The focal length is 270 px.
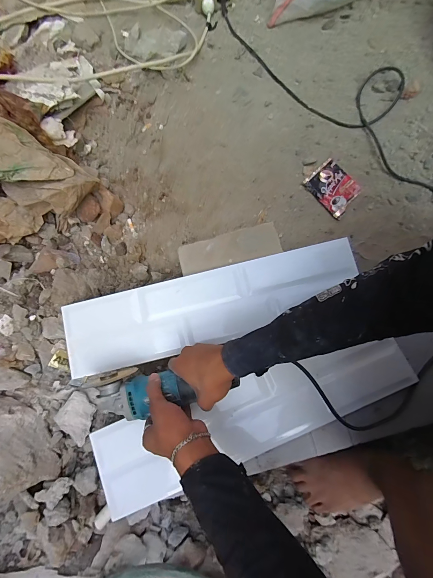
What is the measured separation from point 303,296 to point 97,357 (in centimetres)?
42.0

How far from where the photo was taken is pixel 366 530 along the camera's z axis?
51.3cm

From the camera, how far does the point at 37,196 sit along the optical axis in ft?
1.717

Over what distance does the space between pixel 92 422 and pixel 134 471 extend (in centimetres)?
13.4

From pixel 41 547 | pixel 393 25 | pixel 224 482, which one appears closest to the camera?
pixel 224 482

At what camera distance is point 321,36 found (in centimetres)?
68.7

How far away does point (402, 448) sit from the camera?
53.8cm

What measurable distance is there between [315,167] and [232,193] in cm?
20.1

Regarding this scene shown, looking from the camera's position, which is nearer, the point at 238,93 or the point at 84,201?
the point at 84,201

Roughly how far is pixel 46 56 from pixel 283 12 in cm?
60.5

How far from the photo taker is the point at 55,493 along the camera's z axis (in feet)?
1.570

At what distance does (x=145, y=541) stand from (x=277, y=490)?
24.6cm

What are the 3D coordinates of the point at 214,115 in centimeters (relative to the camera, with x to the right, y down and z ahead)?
(-0.4, -42.4, 66.8)

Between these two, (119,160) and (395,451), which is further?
(119,160)

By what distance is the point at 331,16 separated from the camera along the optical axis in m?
0.692

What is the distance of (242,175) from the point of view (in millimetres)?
661

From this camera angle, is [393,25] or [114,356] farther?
[393,25]

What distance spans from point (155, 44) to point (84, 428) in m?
0.893

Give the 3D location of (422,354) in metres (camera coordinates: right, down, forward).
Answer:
(0.380, 0.121, 0.505)

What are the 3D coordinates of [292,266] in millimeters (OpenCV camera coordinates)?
(151, -45, 542)

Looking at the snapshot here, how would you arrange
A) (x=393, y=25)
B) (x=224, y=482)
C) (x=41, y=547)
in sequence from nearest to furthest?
(x=224, y=482) < (x=41, y=547) < (x=393, y=25)

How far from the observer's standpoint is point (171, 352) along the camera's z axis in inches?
20.96

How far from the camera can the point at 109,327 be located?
1.776ft
